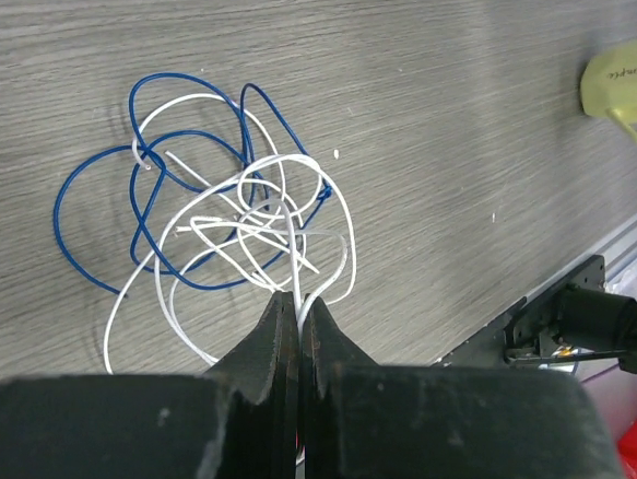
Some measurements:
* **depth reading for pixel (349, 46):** 27.2 cm
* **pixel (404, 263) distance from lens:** 32.3 cm
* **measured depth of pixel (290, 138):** 25.4 cm
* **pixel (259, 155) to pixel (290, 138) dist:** 2.3 cm
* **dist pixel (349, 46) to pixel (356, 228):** 11.5 cm
